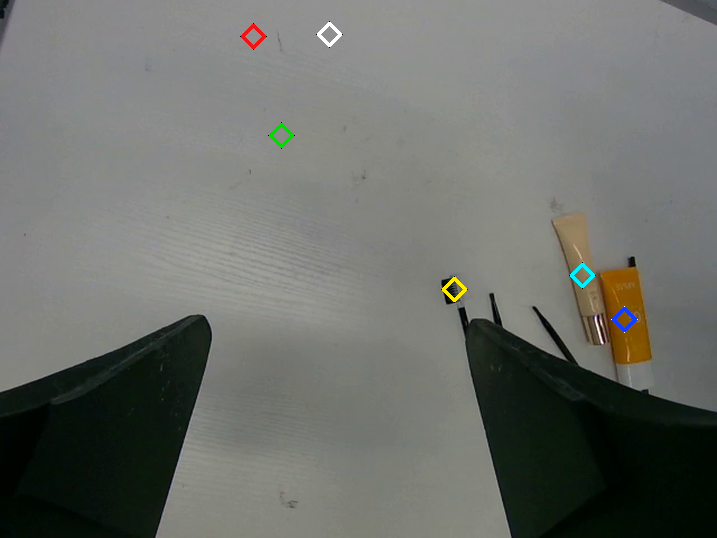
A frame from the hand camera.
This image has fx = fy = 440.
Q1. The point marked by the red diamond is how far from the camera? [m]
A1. Roughly 0.360 metres from the viewpoint.

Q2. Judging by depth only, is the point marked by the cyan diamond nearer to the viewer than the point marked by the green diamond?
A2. No

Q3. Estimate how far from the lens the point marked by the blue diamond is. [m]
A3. Around 0.408 metres.

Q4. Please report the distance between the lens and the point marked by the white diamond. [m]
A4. That's 0.376 metres.

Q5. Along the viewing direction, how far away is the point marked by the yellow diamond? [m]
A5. 0.385 metres or so.

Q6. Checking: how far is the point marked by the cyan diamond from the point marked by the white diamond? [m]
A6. Estimated: 0.318 metres.

